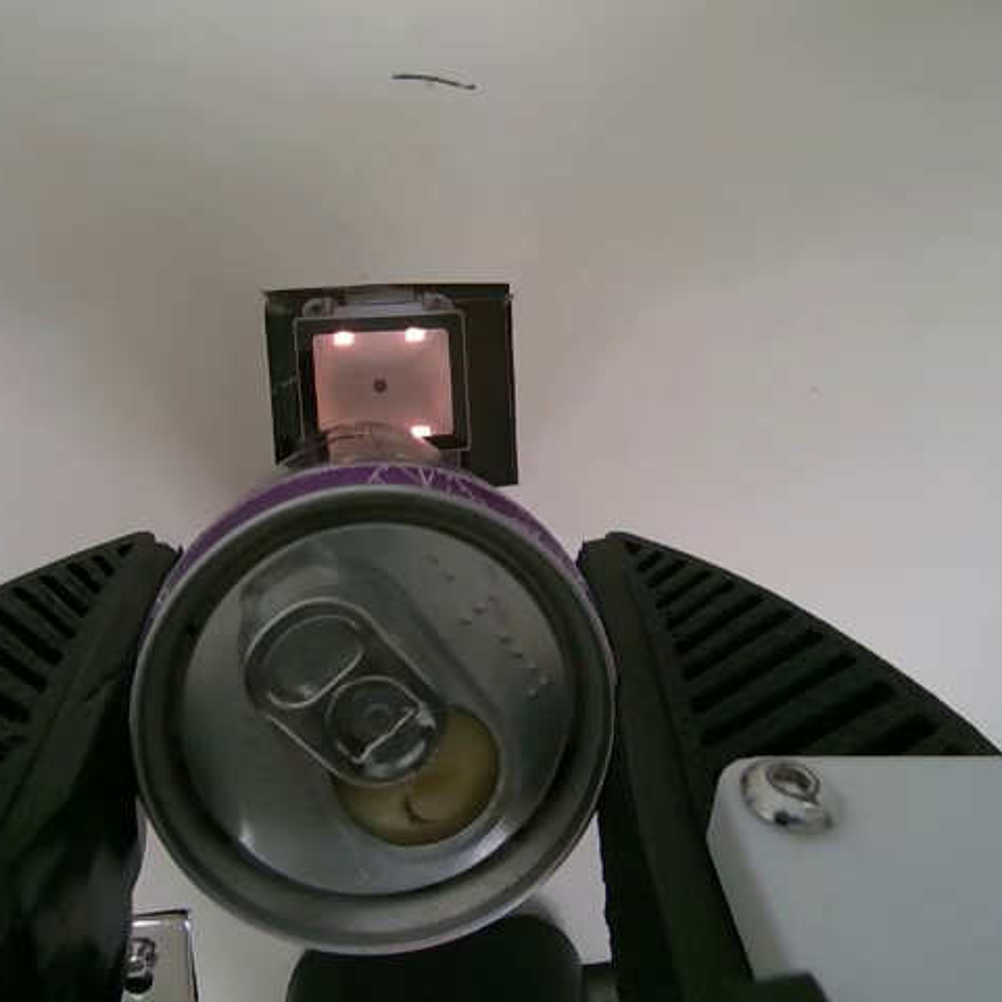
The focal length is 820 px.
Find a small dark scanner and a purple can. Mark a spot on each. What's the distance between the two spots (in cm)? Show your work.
Small dark scanner: at (493, 387), depth: about 23.4 cm
Purple can: at (324, 823), depth: about 9.7 cm
Difference across the image: about 7.5 cm
Depth difference = 23.4 - 9.7 = 13.7 cm
Straight-line distance = sqrt(difference across the image^2 + depth difference^2) = sqrt(7.5^2 + 13.7^2) = 15.6 cm
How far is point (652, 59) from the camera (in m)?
0.225
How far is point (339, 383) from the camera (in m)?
0.228
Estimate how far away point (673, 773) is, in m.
0.078
